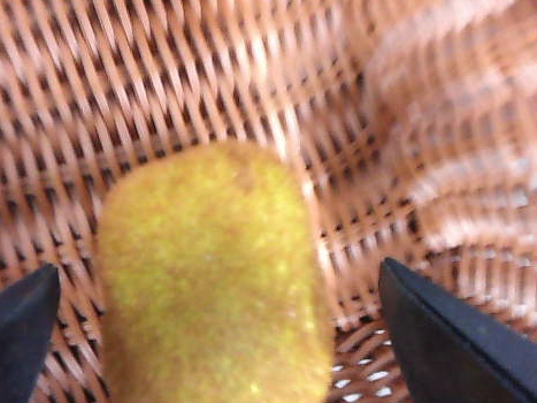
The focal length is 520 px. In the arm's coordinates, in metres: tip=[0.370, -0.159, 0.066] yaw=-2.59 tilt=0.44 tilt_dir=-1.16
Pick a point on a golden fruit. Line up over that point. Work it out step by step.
Golden fruit: at (213, 288)
Where the gripper would land: (225, 276)
Error right in the picture ≈ -0.003 m
Error up in the picture ≈ 0.001 m
Picture right, in the arm's axes = (cos(yaw), sin(yaw)) = (cos(-2.59), sin(-2.59)) = (-0.852, -0.524)
Picture up, in the arm's axes = (-sin(yaw), cos(yaw)) = (0.524, -0.852)
Move = error right × picture right + error up × picture up = -0.003 × (-0.852, -0.524) + 0.001 × (0.524, -0.852) = (0.003, 0.001) m
Goal = tip + move = (0.370, -0.159) + (0.003, 0.001) = (0.373, -0.158) m
Distance to move = √(0.003² + 0.001²) = 0.003 m
Lined up before moving (within 0.02 m)? 0.003 < 0.02, so yes
